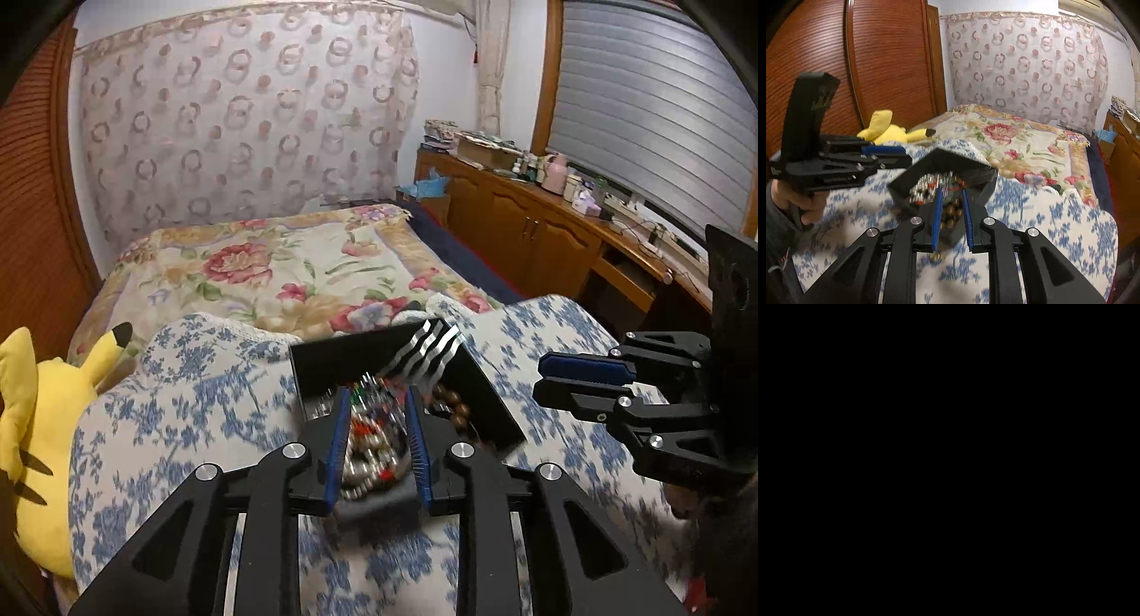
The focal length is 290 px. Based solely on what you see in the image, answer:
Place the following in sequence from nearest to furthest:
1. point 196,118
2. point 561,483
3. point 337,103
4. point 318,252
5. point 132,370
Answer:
point 561,483, point 132,370, point 318,252, point 196,118, point 337,103

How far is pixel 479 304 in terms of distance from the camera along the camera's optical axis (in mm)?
828

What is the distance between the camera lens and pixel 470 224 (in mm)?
1691

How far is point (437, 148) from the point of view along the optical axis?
183.2 centimetres

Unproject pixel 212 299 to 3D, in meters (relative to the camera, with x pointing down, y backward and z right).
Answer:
(-0.065, -0.743, -0.476)

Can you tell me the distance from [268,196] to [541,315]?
1876 mm

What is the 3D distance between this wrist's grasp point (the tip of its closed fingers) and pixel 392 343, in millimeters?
109

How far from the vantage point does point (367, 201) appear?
2006 millimetres

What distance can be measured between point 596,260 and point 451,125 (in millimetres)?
1538

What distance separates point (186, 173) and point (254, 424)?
188.1cm

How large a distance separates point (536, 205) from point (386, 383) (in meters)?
1.438

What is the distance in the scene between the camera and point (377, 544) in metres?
0.154

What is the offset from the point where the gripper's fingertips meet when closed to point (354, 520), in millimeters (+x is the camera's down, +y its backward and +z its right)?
(99, -35, -17)

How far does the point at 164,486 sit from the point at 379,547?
16.9 centimetres

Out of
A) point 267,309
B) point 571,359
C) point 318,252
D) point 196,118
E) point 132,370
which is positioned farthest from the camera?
point 196,118

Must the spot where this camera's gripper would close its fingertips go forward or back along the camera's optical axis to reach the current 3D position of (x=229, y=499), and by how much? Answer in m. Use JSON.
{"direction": "back", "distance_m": 0.070}

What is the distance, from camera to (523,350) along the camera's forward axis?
303mm

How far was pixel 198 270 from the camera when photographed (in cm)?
86.3

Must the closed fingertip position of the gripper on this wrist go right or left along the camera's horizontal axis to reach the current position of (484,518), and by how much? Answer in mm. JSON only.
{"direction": "right", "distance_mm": 24}

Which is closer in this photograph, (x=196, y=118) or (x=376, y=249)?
(x=376, y=249)

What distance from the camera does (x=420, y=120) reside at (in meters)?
1.796

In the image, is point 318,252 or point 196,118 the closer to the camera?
point 318,252

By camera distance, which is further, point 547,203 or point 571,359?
point 547,203

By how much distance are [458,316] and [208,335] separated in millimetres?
632

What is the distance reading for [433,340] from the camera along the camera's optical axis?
23.0 cm

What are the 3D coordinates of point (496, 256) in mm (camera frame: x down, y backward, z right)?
(-382, -1569, 685)

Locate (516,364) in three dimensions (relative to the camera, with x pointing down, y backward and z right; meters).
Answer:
(0.045, -0.286, 0.147)
